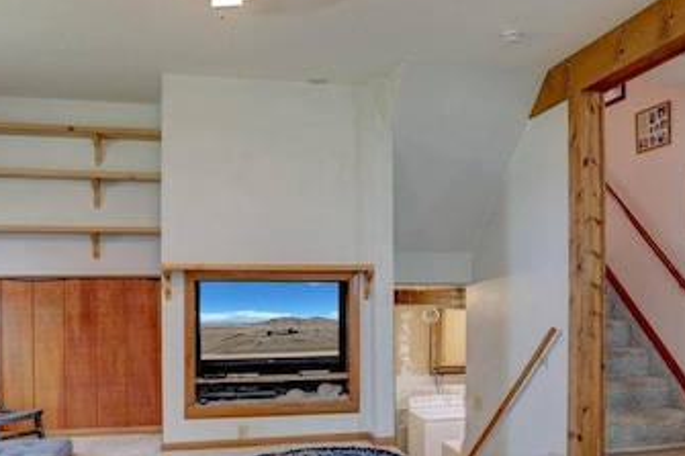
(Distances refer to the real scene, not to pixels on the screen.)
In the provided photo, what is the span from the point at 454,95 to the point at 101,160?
9.15ft

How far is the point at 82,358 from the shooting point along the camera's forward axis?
18.4 feet

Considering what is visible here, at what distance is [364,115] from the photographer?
5.30 meters

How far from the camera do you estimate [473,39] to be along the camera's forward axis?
4133 mm

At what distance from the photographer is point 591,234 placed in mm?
4262

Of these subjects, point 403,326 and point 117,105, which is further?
point 403,326

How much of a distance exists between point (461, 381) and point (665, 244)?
456cm

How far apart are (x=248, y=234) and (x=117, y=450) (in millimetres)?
1747

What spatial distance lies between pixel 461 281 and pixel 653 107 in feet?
7.28

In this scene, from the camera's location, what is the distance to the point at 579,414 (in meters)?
4.22

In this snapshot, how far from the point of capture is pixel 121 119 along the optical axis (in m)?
5.83

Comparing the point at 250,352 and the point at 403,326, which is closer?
the point at 250,352

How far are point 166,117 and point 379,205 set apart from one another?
1591 mm

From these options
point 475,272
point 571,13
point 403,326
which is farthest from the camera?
point 403,326

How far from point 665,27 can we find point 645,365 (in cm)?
283

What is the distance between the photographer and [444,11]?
12.2 feet

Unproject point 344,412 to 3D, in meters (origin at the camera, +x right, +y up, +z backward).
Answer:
(0.02, -1.37, -5.15)

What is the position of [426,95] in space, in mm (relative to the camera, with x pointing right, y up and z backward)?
(581, 896, -4778)

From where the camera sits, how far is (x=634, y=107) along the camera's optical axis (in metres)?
5.62

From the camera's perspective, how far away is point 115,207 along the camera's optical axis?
19.0ft

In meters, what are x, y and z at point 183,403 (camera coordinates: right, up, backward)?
(-1.10, -1.24, -5.03)

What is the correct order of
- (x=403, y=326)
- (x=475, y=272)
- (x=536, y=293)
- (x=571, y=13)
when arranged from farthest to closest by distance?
(x=403, y=326) → (x=475, y=272) → (x=536, y=293) → (x=571, y=13)

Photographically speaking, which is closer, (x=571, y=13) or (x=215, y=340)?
(x=571, y=13)
